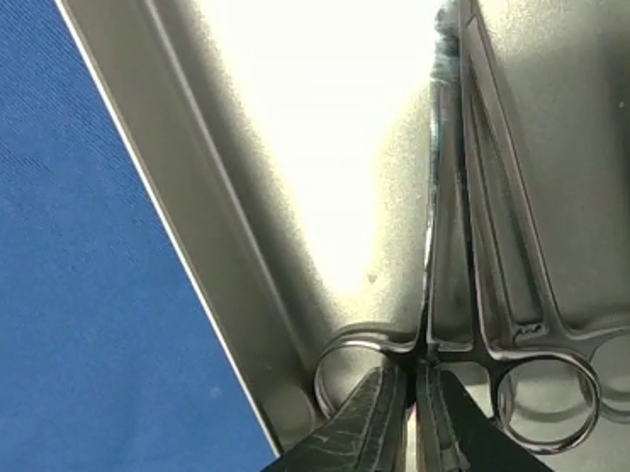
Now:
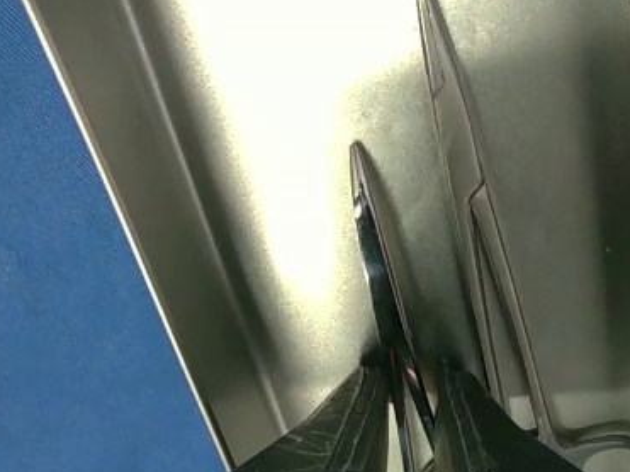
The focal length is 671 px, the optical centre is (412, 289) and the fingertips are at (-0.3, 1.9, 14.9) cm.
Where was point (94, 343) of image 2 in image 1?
[83, 244]
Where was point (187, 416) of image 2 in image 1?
[184, 322]
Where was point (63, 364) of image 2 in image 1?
[54, 269]
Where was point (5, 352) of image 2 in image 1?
out of view
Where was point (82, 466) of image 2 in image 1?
[81, 385]
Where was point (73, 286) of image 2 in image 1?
[58, 179]
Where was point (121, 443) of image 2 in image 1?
[118, 357]
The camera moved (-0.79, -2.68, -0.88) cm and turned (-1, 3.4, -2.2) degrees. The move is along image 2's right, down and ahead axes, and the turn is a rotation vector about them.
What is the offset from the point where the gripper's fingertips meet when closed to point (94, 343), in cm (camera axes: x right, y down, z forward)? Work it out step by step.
Match in image 1: (83, 244)
Lens distortion: small
Corrected for the turn = (83, 244) rotated by (1, -3.4, 2.2) degrees = (34, 217)
Shift in y = 217 − 343 = -126 px
Pixels from centre = 217 − 289 = -72 px
Depth = (focal length × move down − pixels from centre × move ahead) / shift = (671 × (-2.68) − (-72) × (-0.88)) / (-126) = (-1798.28 − 63.36) / (-126) = -1861.64 / (-126) = 14.8 cm
Right of the camera = (x − centre x) × depth / focal length = (94 − 412) × 14.8 / 671 = -7.0 cm
Down from the camera = (y − centre y) × depth / focal length = (343 − 289) × 14.8 / 671 = 1.2 cm
From the fingertips = (right, down, depth) − fingertips = (-7.0, 1.2, 14.8) − (-0.3, 1.9, 14.9) = (-6.7, -0.7, -0.1) cm
Between the fingers? no
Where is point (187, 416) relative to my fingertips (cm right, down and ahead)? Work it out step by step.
Match in image 1: (184, 322)
Lens distortion: small
Corrected for the turn = (184, 322) rotated by (1, -3.4, 2.2) degrees = (138, 301)
Shift in y = 301 − 416 = -115 px
Pixels from centre = 301 − 289 = 12 px
Depth = (focal length × move down − pixels from centre × move ahead) / shift = (671 × (-2.68) − 12 × (-0.88)) / (-115) = (-1798.28 − (-10.56)) / (-115) = -1787.72 / (-115) = 15.5 cm
Right of the camera = (x − centre x) × depth / focal length = (187 − 412) × 15.5 / 671 = -5.2 cm
Down from the camera = (y − centre y) × depth / focal length = (416 − 289) × 15.5 / 671 = 2.9 cm
From the fingertips = (right, down, depth) − fingertips = (-5.2, 2.9, 15.5) − (-0.3, 1.9, 14.9) = (-4.9, 1.0, 0.6) cm
Between the fingers? maybe
